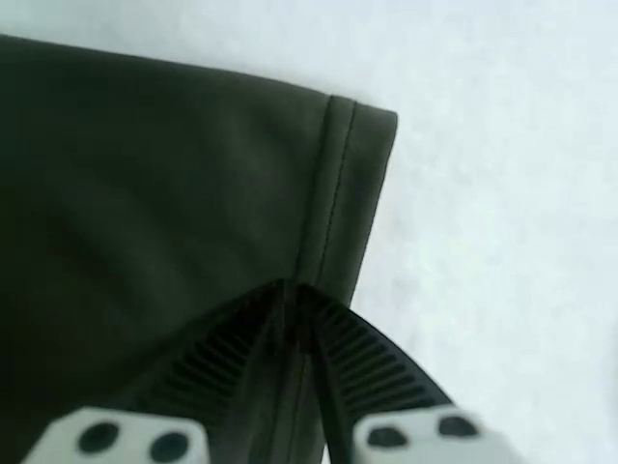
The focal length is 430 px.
**Is the point at (373, 377) more in the foreground than the point at (75, 352)?**
Yes.

**Which one is more distant from the lens: the point at (82, 429) or the point at (392, 43)? Use a full sentence.**
Of the point at (82, 429) and the point at (392, 43), the more distant from the viewpoint is the point at (392, 43).

**depth of the point at (543, 205)
Measure in mm. Tell me briefly.**
The depth at the point at (543, 205) is 125 millimetres.

**Judging from the image, how far is the point at (373, 377) from the point at (412, 162)? Measure in mm. Use a full sentence.**
In the real scene, the point at (373, 377) and the point at (412, 162) are separated by 63 millimetres, point to point.

**how about the point at (147, 253), is it farther than 200 millimetres from the camera**
No.

